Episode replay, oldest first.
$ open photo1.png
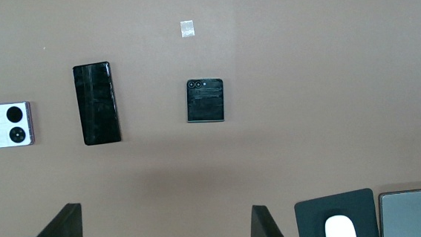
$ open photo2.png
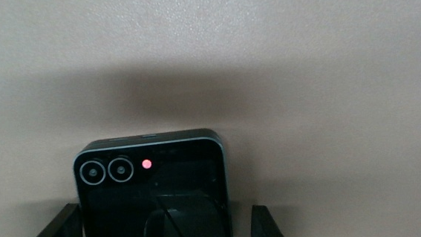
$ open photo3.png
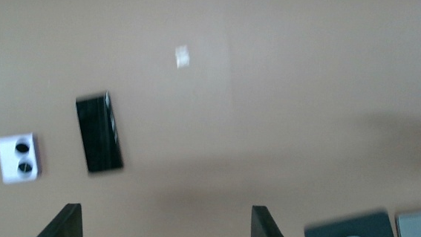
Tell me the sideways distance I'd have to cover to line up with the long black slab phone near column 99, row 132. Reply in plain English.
The left/right gap between the gripper fingers and the long black slab phone near column 99, row 132 measures 162 mm left.
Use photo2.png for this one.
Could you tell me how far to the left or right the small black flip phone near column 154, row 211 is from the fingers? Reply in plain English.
For the fingers to line up with the small black flip phone near column 154, row 211, the hand should shift 5 mm left.
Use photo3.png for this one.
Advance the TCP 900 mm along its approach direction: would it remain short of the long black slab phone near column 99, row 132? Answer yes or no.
no
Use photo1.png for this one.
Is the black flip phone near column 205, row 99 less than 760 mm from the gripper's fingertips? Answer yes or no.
yes
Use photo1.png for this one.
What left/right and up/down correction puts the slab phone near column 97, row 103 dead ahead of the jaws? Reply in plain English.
To aim the arm at the slab phone near column 97, row 103, jog it 163 mm left and 26 mm up.
